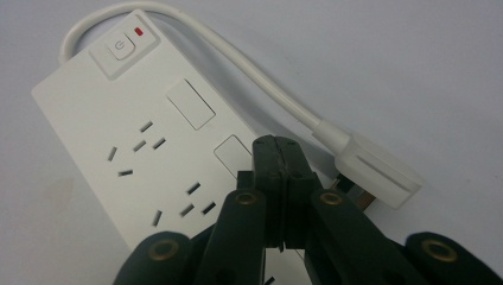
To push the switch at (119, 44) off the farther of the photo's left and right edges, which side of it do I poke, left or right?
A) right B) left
B
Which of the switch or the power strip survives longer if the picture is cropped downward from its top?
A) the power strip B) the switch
A
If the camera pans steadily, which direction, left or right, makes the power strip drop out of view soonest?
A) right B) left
A
